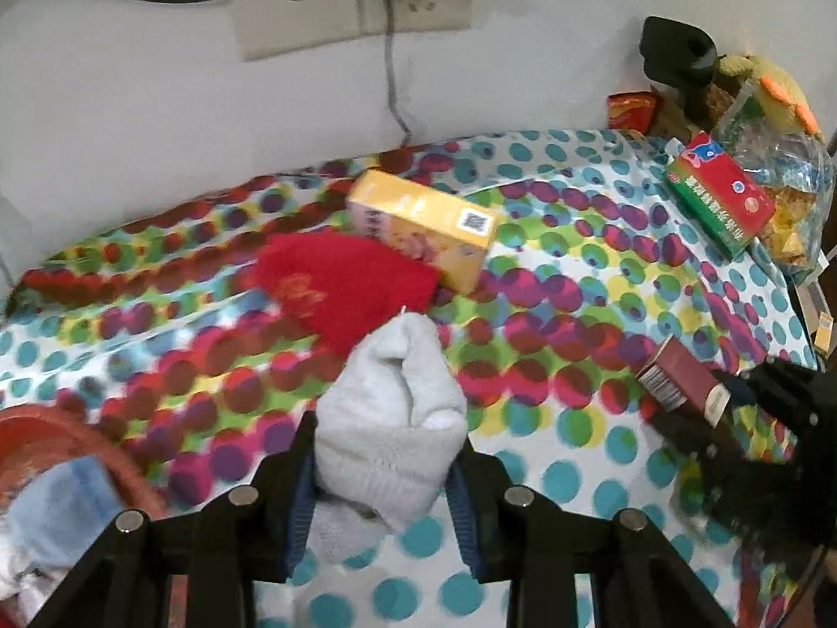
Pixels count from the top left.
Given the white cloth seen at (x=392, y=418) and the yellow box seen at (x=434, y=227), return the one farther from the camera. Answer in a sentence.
Comparing the white cloth seen at (x=392, y=418) with the yellow box seen at (x=434, y=227), the object at greater depth is the yellow box.

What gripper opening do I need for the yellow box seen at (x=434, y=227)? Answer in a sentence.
The yellow box seen at (x=434, y=227) has a width of 4.3 centimeters.

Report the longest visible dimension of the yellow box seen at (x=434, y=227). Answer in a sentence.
The longest visible dimension of the yellow box seen at (x=434, y=227) is 8.5 centimeters.

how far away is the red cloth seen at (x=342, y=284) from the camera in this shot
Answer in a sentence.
In camera coordinates, the red cloth seen at (x=342, y=284) has a depth of 20.1 centimeters.

